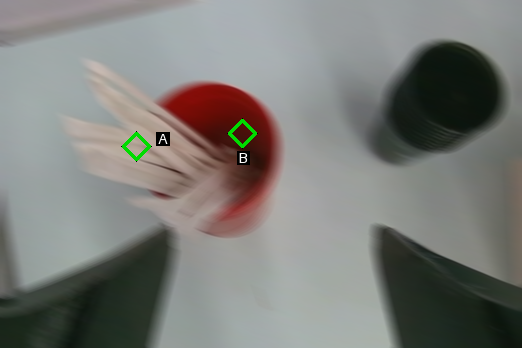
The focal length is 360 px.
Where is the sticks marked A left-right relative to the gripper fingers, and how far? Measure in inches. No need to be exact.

4 left

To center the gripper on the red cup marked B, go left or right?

left

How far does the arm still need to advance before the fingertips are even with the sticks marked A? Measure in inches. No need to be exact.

4

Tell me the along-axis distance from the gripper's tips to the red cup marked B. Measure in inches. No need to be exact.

8

